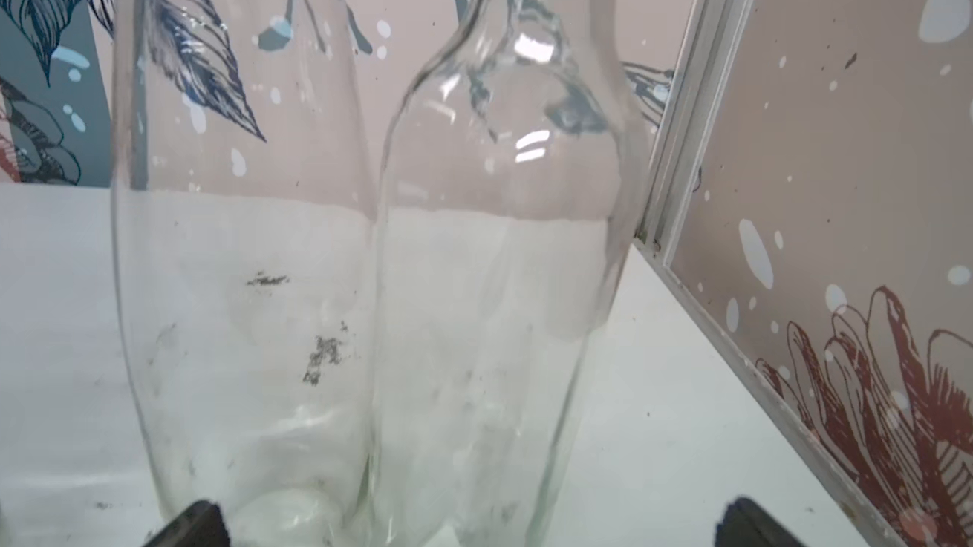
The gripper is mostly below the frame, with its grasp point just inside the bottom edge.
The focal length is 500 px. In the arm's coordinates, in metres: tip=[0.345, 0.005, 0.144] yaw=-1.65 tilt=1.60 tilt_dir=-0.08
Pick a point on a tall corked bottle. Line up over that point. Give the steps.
Tall corked bottle: pixel (503, 107)
Where the gripper would land: below the image
Offset right in the image ≈ -0.002 m
Offset up in the image ≈ 0.041 m
Image right, in the arm's axes = (cos(yaw), sin(yaw)) = (cos(-1.65), sin(-1.65)) = (-0.079, -0.997)
Image up, in the arm's axes = (-sin(yaw), cos(yaw)) = (0.997, -0.079)
Move = offset right · image right + offset up · image up = -0.002 · (-0.079, -0.997) + 0.041 · (0.997, -0.079) = (0.041, -0.001) m
New position = tip + move = (0.345, 0.005) + (0.041, -0.001) = (0.386, 0.004) m
Distance to move = √(0.041² + (-0.001)²) = 0.041 m
Lined up before the move (within 0.02 m)? 0.041 ≥ 0.02, so no
